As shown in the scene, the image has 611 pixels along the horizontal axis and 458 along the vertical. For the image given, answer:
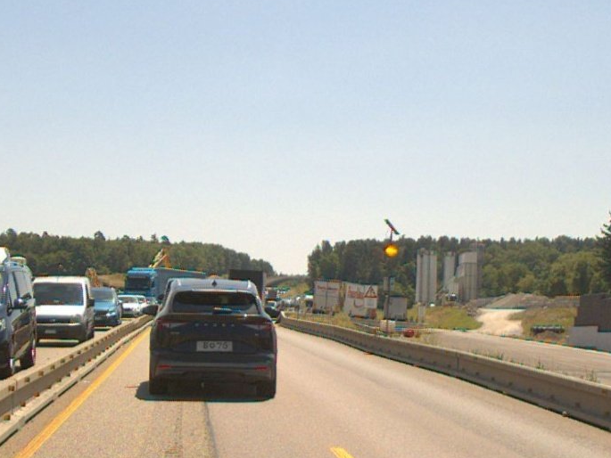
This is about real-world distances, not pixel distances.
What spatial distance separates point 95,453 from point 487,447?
409cm

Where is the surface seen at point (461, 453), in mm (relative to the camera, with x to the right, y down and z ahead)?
(1501, 2066, 13964)

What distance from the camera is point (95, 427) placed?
15.4 meters

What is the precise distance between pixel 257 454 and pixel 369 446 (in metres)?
1.47

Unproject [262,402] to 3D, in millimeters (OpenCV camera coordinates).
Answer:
(-581, 2236, 19446)

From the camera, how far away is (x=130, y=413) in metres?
17.4

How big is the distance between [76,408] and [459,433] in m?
4.91

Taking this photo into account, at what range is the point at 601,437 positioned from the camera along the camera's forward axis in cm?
1667

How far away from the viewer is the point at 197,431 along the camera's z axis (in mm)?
15081

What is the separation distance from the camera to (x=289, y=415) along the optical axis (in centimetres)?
1754

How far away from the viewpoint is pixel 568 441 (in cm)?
1598

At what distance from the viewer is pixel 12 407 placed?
48.6 feet

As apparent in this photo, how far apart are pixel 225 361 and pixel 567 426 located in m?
4.46

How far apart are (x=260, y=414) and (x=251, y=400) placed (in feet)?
7.62

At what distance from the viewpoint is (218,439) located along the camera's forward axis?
14.4 m

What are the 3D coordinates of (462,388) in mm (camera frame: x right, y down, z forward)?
(2641, 2583, 24483)

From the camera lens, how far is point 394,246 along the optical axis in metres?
41.7
